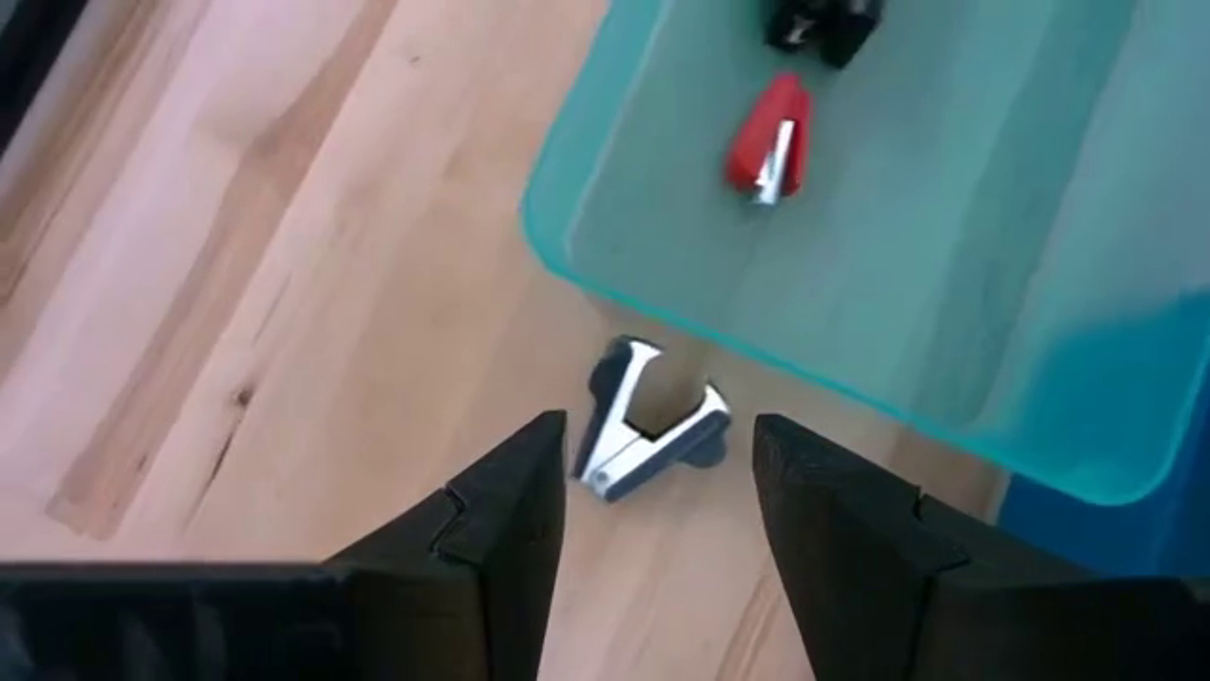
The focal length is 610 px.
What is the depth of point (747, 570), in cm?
22.3
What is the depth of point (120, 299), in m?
0.215
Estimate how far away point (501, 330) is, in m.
0.222
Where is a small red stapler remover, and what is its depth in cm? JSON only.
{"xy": [766, 159], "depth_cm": 21.3}
